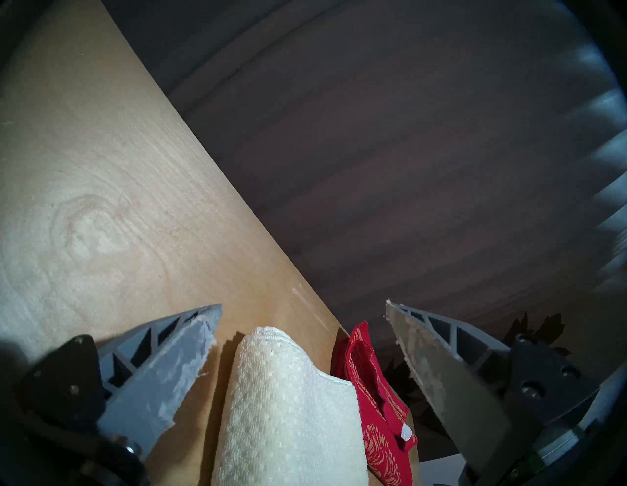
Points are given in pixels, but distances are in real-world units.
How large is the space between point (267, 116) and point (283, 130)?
0.215ft

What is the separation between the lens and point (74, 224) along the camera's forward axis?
122 millimetres

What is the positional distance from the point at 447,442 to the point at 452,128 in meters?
1.407

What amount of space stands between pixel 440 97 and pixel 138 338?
0.890 metres

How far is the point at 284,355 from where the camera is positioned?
6.94 inches

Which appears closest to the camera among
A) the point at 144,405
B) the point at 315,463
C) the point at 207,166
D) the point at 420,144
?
the point at 144,405

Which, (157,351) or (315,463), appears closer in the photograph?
(157,351)

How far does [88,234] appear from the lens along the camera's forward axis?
12.9 cm

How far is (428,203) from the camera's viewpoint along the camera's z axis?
856 mm

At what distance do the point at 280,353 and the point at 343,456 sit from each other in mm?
127

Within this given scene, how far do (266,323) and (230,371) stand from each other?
0.073 metres

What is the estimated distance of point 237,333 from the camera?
213mm

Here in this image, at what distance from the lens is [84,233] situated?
12.7cm

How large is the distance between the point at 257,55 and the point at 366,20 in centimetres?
32.6

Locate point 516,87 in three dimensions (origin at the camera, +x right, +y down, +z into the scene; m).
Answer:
(0.687, -0.511, 0.617)

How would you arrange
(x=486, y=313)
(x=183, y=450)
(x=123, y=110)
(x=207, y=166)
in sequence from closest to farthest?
1. (x=183, y=450)
2. (x=123, y=110)
3. (x=207, y=166)
4. (x=486, y=313)

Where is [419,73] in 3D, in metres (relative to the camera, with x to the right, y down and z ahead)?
(0.327, -0.499, 0.633)

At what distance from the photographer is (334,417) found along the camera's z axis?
215 mm

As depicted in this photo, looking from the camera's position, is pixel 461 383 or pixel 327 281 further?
pixel 327 281

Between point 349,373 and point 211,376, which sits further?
point 349,373

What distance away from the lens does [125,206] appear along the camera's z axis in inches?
6.36

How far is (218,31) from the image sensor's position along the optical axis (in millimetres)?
581

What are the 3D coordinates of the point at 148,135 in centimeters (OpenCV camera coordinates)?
(-15.3, -10.1, 20.5)
